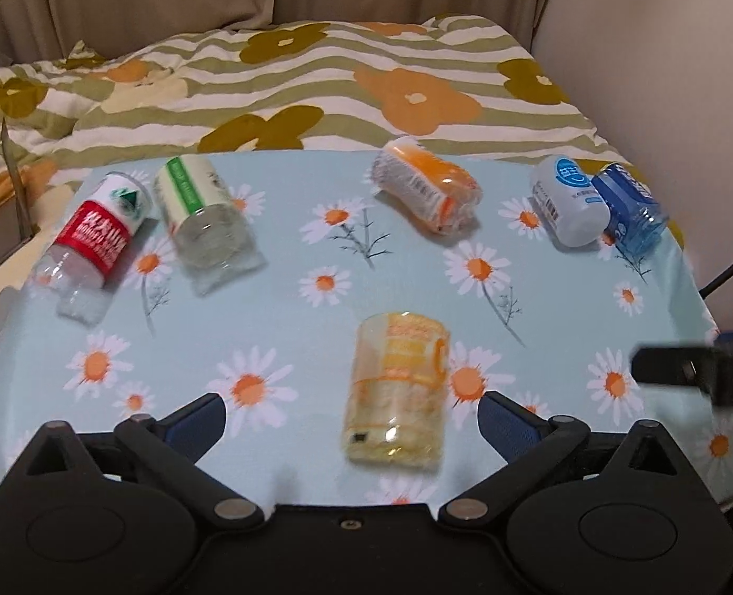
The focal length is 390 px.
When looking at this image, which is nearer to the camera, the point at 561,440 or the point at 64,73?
the point at 561,440

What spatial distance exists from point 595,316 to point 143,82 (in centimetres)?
111.0

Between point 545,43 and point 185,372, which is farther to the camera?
point 545,43

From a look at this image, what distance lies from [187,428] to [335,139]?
623mm

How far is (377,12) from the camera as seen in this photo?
1161 millimetres

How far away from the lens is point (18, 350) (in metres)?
0.243

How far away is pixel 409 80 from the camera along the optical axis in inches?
33.00

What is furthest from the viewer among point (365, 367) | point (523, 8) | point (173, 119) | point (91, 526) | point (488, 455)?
point (523, 8)

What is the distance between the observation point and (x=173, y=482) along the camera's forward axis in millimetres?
64

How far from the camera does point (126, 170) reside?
37.8cm

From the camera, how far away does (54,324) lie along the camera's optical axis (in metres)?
0.267

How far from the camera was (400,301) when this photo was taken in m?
0.300

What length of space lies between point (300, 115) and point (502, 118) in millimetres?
440

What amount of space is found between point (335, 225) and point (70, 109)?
0.927 meters

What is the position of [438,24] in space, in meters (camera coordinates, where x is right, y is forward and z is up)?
(0.262, 1.133, 0.966)

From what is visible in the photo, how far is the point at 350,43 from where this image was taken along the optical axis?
2.891 feet

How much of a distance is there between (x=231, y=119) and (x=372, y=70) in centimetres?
35.1

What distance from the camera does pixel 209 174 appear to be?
0.960ft

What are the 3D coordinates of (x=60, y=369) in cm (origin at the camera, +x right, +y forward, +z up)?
(-25.0, 24.7, -5.7)

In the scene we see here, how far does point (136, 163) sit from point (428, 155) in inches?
13.12

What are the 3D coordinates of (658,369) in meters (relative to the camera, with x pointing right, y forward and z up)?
(0.125, 0.132, -0.029)

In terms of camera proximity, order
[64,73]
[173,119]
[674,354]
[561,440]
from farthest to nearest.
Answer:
[64,73] → [173,119] → [674,354] → [561,440]

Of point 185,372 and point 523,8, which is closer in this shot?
point 185,372
